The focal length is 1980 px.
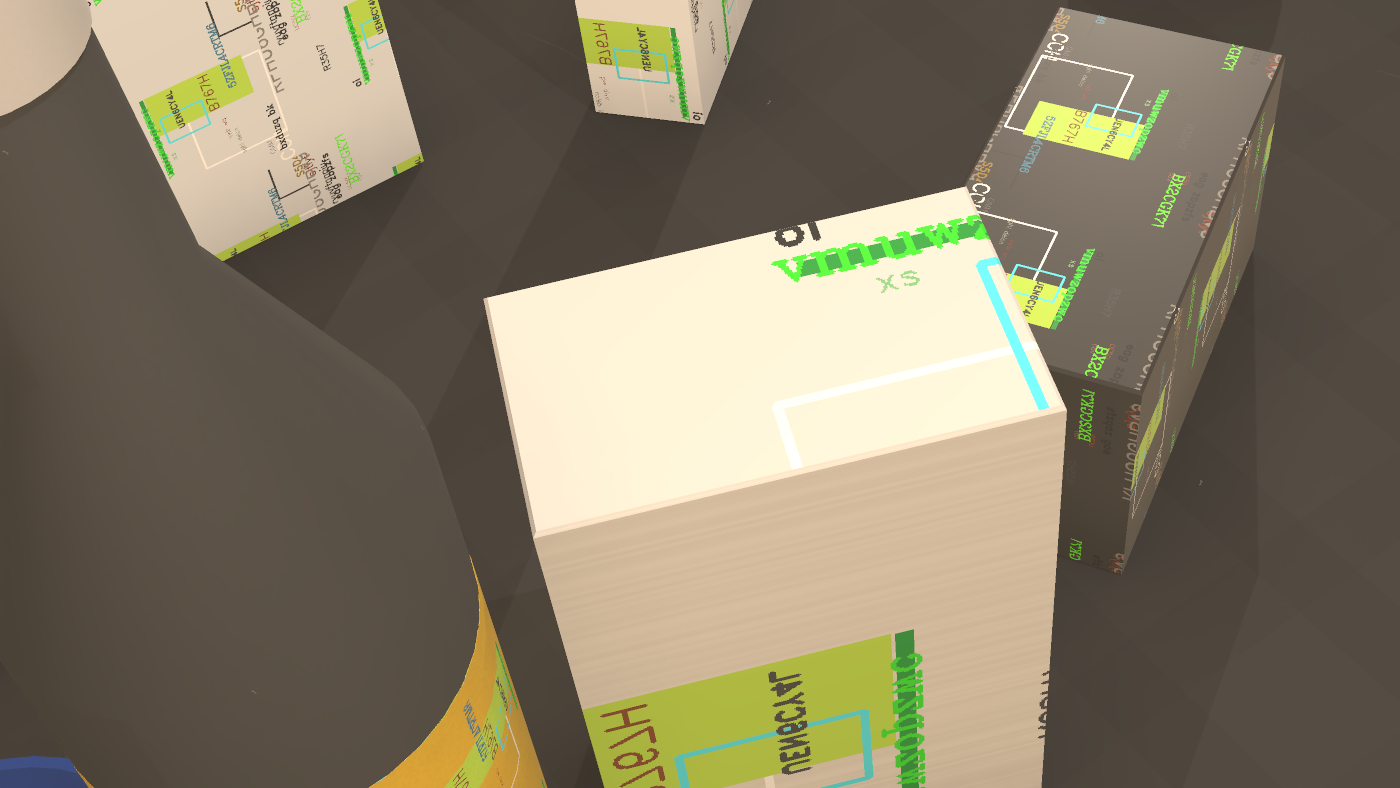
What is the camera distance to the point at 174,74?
56.4 cm

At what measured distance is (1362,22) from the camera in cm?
63.6

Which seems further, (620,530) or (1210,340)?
(1210,340)

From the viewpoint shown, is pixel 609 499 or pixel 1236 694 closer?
pixel 609 499

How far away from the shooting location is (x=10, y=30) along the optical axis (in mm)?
228

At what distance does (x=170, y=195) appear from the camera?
26.7 cm

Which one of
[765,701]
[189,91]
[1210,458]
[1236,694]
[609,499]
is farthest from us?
[189,91]

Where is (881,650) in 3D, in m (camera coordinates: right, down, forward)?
(0.036, 0.051, 0.396)

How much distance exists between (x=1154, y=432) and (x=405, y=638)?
244mm

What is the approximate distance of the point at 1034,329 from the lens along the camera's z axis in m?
0.47

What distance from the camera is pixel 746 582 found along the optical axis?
0.37 m

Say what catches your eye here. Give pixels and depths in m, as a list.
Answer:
- box [1126, 240]: 0.486 m

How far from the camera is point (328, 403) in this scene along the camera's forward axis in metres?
0.30

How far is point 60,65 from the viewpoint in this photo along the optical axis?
23.6 cm

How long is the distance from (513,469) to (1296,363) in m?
0.22

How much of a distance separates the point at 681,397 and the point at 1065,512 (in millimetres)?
176

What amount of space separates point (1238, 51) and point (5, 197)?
36.8 centimetres

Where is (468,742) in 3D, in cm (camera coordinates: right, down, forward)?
(-4.0, 6.1, 34.4)
